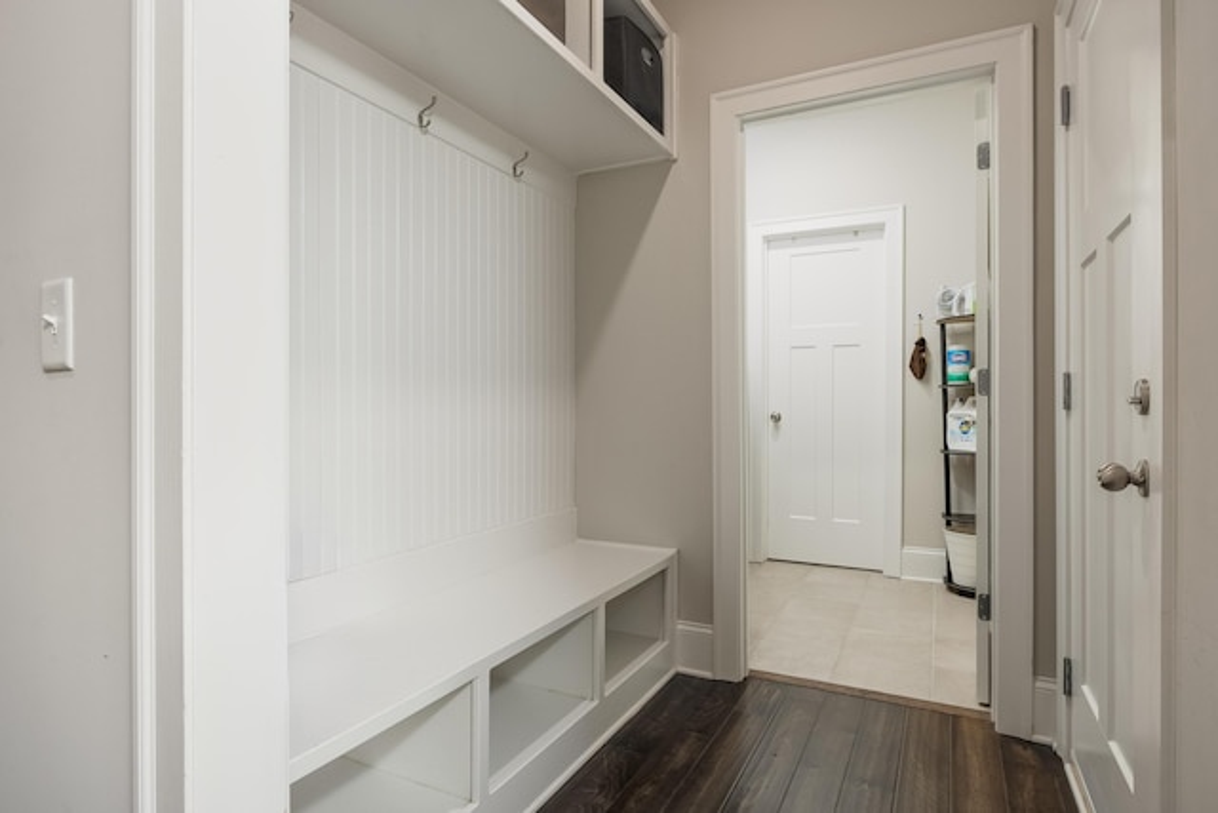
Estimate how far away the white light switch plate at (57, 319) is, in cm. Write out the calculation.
Edges: (57, 278), (57, 372)
Actual size ~ 11.7 cm
Size in pixels = 372 - 278 = 94 px
Focal length ~ 660 px
Depth = focal length * actual size / size in pixels = 660 * 11.7 / 94 = 82.1 cm
